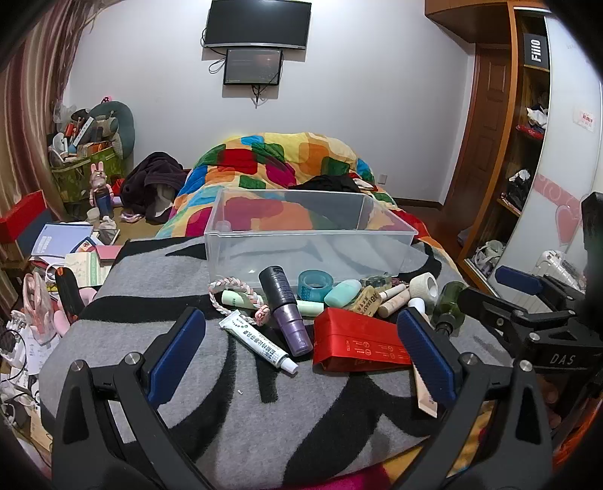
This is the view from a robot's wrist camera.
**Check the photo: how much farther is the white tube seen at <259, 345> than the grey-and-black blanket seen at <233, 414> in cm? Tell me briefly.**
5.0 cm more distance.

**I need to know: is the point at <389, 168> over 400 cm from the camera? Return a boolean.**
False

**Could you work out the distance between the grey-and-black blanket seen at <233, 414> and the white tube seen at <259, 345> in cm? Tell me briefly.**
Around 6.5 cm.

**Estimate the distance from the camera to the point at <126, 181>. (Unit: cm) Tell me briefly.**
The camera is 77.0 cm from the point at <126, 181>.

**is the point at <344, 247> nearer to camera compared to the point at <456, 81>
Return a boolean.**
True

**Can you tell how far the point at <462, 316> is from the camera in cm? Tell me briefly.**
I'd say 20.9 cm.

